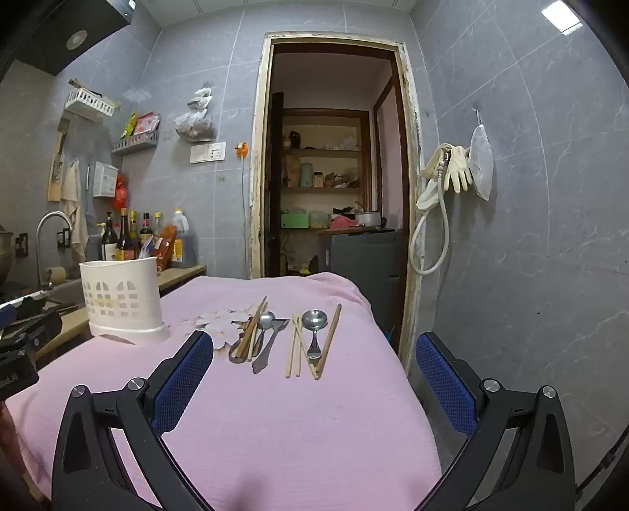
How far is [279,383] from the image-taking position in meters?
0.246

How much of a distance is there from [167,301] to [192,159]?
0.735 metres

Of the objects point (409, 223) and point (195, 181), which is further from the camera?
point (409, 223)

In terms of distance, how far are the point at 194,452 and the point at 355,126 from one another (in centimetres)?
263.5

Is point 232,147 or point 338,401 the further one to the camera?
point 232,147

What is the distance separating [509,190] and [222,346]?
0.842 m

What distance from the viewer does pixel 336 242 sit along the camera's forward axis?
1.365 meters

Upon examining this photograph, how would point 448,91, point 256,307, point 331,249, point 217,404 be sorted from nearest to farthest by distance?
point 217,404, point 256,307, point 448,91, point 331,249

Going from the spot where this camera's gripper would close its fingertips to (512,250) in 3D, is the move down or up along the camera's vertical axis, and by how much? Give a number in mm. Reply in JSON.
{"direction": "up", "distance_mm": 73}

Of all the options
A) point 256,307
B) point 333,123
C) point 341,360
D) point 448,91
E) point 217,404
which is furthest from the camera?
point 333,123

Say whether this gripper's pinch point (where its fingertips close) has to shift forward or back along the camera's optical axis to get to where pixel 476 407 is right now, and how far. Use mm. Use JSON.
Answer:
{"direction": "back", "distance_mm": 75}

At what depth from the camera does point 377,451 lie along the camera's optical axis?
0.146 meters

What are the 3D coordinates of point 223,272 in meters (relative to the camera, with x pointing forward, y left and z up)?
(1.017, 0.388, -0.042)

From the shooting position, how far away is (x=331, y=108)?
2.049m

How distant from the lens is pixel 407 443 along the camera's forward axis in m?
0.149

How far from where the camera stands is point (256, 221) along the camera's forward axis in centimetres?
100.4

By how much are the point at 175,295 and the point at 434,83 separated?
1.394 metres

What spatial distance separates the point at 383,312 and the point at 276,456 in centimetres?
140.2

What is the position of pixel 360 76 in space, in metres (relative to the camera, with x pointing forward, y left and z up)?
(1.701, -0.445, 1.701)

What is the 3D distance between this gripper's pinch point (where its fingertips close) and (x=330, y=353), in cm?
19.2

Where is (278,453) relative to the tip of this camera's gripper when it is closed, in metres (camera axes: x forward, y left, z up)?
(0.017, 0.028, -0.115)

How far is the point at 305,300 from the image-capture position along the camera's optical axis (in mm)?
543

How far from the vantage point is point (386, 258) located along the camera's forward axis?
1.410 metres

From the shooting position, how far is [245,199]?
0.979 metres

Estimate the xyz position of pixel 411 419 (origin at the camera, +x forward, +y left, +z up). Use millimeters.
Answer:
(178, -93, -147)

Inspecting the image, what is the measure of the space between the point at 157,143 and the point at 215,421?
1240 millimetres

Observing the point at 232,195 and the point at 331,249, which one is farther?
the point at 331,249
